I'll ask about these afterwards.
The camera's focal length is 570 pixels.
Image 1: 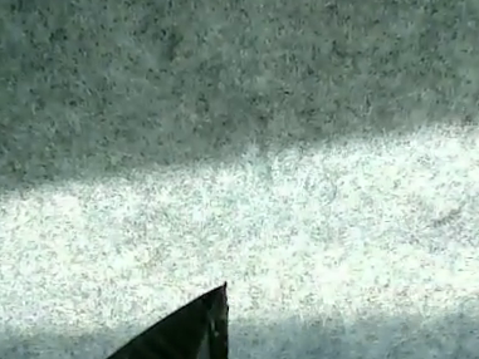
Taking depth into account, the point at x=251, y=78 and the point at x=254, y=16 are 0.02 m apart.
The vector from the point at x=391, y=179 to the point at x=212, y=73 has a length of 0.07 m.
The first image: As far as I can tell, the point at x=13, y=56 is 0.20 m from the camera.
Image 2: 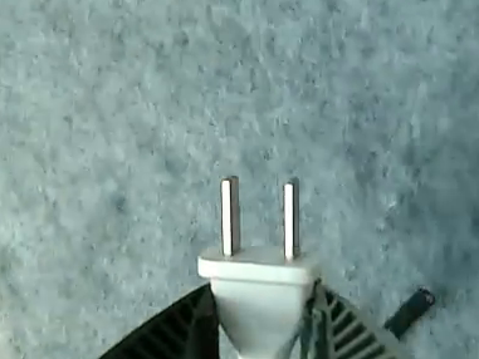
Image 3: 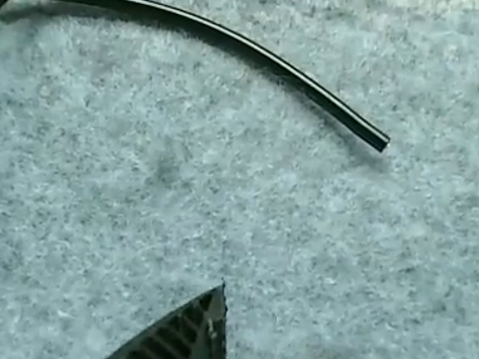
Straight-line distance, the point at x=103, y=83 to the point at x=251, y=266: 0.06 m.
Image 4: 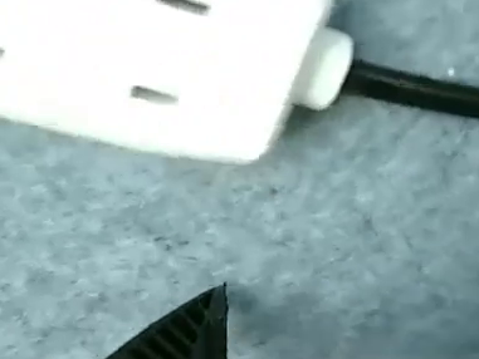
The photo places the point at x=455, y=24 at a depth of 0.09 m.
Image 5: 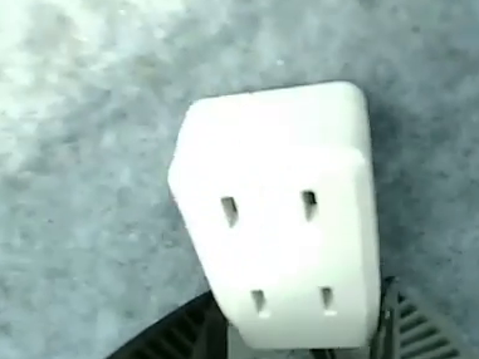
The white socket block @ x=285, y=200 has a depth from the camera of 0.09 m.
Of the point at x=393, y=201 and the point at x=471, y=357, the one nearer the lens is the point at x=471, y=357.
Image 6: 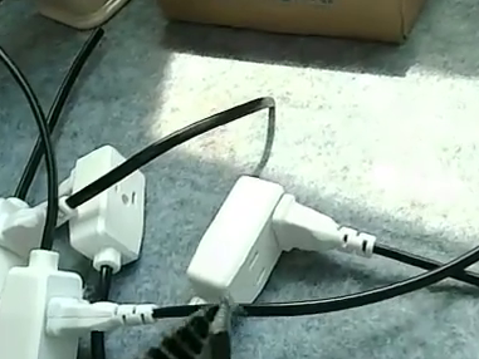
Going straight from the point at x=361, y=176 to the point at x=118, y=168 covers 0.10 m.
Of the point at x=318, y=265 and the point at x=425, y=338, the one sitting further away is the point at x=318, y=265.
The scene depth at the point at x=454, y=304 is 0.20 m.
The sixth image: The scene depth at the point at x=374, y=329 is 0.20 m.
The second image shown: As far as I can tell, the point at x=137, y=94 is 0.16 m from the camera.
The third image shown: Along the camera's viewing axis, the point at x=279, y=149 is 0.14 m out.
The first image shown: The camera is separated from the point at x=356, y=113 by 0.18 m.
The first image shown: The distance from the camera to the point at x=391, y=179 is 0.18 m.
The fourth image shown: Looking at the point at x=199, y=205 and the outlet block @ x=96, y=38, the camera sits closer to the outlet block @ x=96, y=38.
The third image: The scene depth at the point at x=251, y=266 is 0.14 m.
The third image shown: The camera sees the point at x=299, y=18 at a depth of 0.14 m.
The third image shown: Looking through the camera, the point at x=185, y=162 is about 0.14 m away.
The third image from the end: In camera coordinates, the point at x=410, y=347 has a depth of 0.13 m.
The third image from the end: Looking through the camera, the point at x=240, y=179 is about 0.11 m away.
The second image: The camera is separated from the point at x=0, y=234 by 0.17 m.
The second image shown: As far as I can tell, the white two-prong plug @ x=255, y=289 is 0.12 m from the camera.
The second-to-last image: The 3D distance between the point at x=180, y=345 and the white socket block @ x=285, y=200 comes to 0.04 m.
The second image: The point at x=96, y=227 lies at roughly 0.17 m from the camera.
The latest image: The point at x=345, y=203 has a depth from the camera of 0.24 m.
